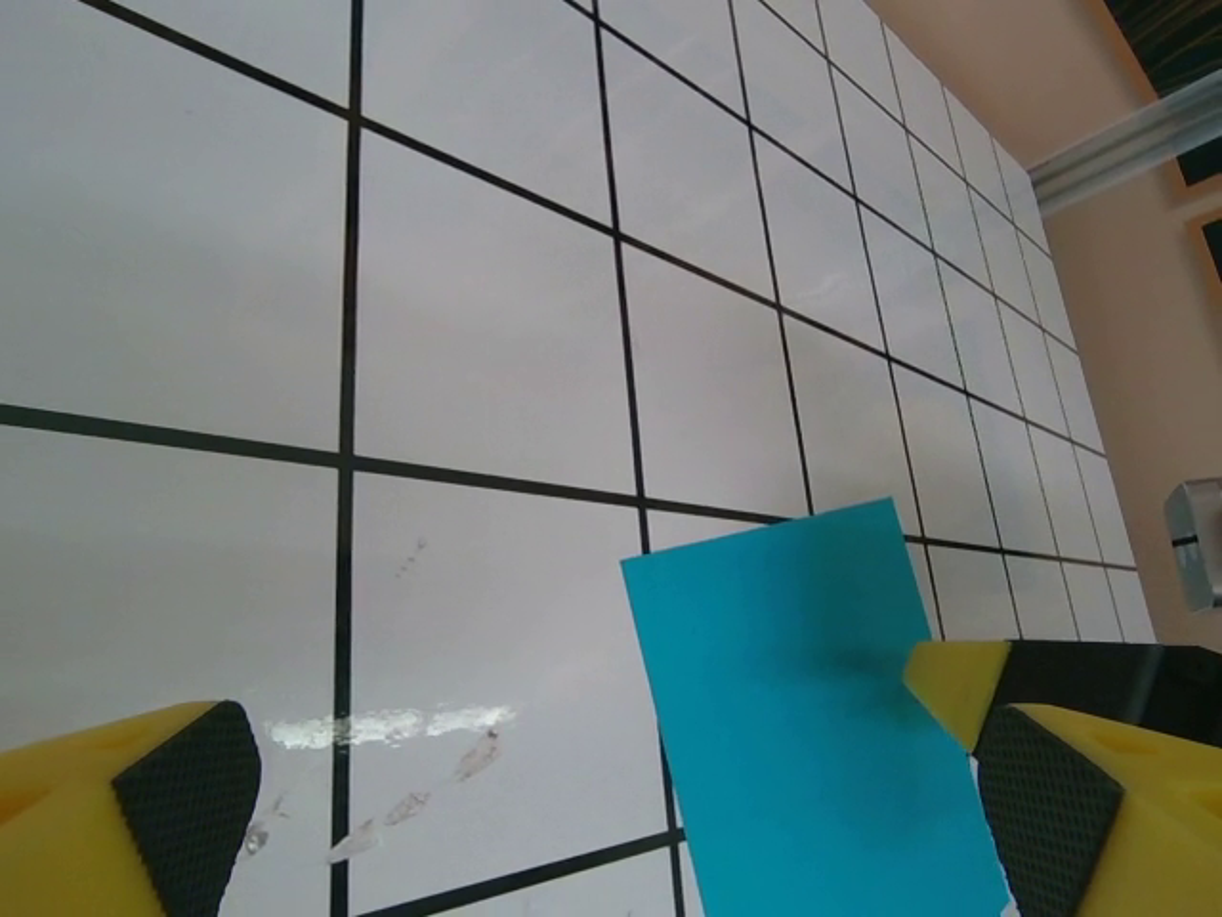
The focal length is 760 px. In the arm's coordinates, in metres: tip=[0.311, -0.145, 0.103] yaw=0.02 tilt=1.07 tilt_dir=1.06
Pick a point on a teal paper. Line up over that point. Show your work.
Teal paper: pixel (829, 801)
Spot straight below the gripper: (309, 754)
Offset right in the image: about 0.191 m
Offset up in the image: about -0.011 m
Image right, in the arm's axes = (cos(yaw), sin(yaw)) = (cos(0.02), sin(0.02)) = (1.000, 0.020)
Image up, in the arm's axes = (-sin(yaw), cos(yaw)) = (-0.020, 1.000)
Move = offset right * image right + offset up * image up = 0.191 * (1.000, 0.020) + (-0.011) * (-0.020, 1.000) = (0.191, -0.007) m
New position = tip + move = (0.311, -0.145) + (0.191, -0.007) = (0.502, -0.152) m
Length of the move = sqrt(0.191^2 + (-0.007)^2) = 0.191 m
Already lined up (within 0.02 m)? 0.191 >= 0.02, so no
